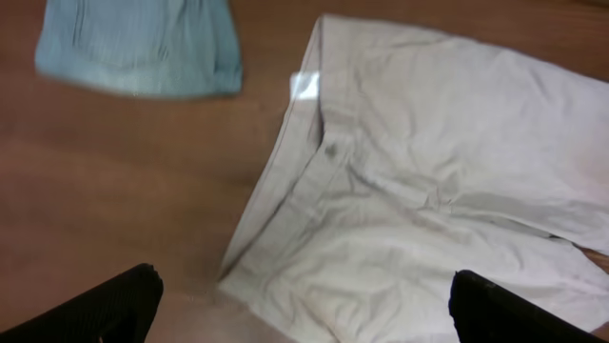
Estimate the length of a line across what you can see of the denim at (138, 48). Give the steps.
Physical span ≈ 25.6 cm
Opposite edges: (37, 48), (238, 48)
Span in pixels = 238 − 37 = 201 px
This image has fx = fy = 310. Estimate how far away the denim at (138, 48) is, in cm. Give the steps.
Depth = focal length × physical span ÷ span in pixels = 310 × 25.6 ÷ 201 = 39.5 cm
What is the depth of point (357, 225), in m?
0.441
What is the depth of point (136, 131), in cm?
43.4
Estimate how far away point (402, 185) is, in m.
0.447
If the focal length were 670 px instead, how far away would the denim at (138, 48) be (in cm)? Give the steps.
Depth = focal length × physical span ÷ span in pixels = 670 × 25.6 ÷ 201 = 85.3 cm
